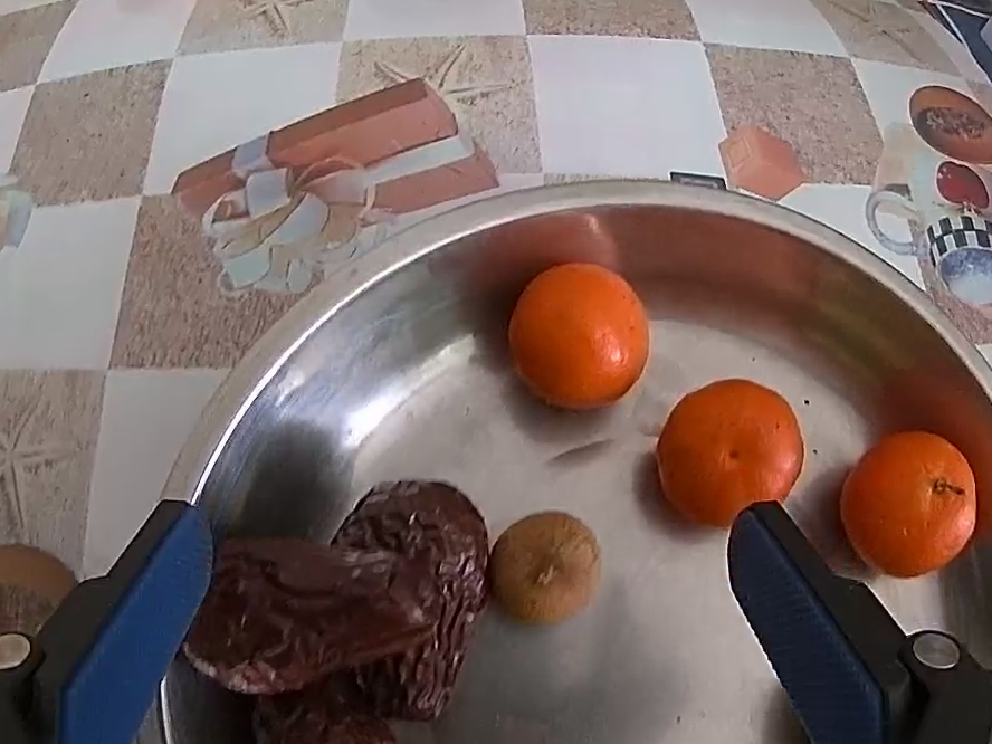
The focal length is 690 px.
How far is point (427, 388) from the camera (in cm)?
17.1
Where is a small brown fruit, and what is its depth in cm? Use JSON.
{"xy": [545, 563], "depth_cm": 13.5}
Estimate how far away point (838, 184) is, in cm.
20.1
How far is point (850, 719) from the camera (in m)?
0.063
